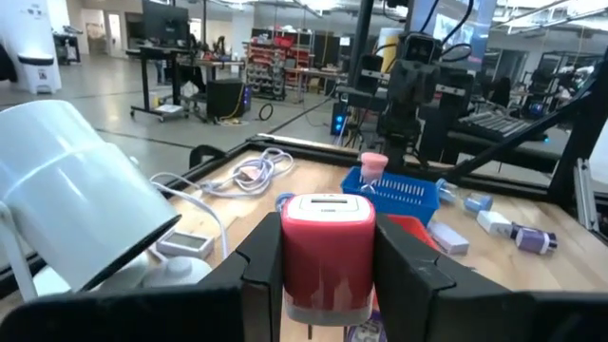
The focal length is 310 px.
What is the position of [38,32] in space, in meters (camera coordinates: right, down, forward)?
(-3.550, -1.867, 4.035)

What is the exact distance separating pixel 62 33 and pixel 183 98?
7.307 ft

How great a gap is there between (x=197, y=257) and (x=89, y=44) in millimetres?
6027

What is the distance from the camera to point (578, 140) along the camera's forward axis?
0.624 m

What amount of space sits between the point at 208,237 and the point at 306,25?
5088 millimetres

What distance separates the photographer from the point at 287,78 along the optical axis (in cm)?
520.2

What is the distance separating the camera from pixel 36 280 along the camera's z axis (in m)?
0.306

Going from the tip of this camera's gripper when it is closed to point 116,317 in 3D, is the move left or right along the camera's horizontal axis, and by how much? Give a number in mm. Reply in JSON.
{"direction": "left", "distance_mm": 32}

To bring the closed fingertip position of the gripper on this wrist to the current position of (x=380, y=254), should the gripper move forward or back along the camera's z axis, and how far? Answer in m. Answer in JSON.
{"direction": "back", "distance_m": 0.021}

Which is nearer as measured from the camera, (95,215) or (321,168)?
(95,215)

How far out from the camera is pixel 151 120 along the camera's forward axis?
4.061 meters

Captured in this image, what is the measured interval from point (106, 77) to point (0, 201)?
6027mm

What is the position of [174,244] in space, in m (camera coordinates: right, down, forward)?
(-0.162, 0.087, 0.375)

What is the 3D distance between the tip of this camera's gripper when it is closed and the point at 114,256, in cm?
22.0

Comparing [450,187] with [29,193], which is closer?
[29,193]

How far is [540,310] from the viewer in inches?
1.47

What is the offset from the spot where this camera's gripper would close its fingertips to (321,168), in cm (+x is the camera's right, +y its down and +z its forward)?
(2.5, -3.1, 61.7)

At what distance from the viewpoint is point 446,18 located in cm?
108.7

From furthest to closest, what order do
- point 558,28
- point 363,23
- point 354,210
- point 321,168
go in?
1. point 558,28
2. point 363,23
3. point 321,168
4. point 354,210

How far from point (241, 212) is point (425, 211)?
11.24 inches

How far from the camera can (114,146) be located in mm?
293

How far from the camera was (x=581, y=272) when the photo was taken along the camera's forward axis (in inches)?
17.08

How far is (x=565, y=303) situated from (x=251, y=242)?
6.4cm

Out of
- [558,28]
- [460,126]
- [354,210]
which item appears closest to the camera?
[354,210]

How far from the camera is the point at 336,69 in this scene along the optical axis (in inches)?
197.74

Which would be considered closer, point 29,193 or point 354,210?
point 354,210

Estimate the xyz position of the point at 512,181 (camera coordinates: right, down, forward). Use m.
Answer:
(0.487, 0.019, 0.722)
